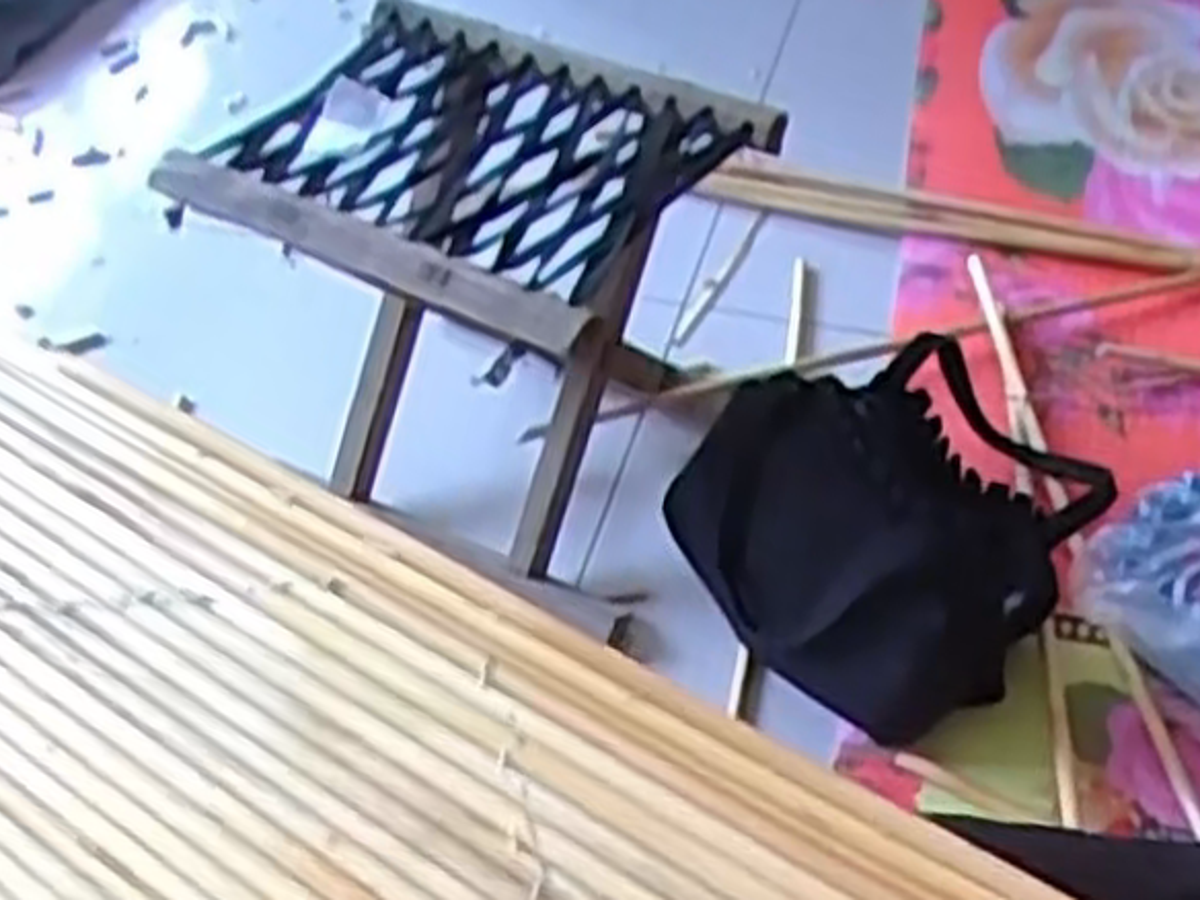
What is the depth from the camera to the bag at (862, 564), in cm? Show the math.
Opposite edges: (722, 408), (1038, 627)
Real size parallel to the image plane ≈ 22.4 cm
Size in pixels = sqrt((1038 - 722)^2 + (627 - 408)^2) = 384 px
Focal length ≈ 1500 px
Distance = focal length * real size / size in pixels = 1500 * 22.4 / 384 = 87.5 cm
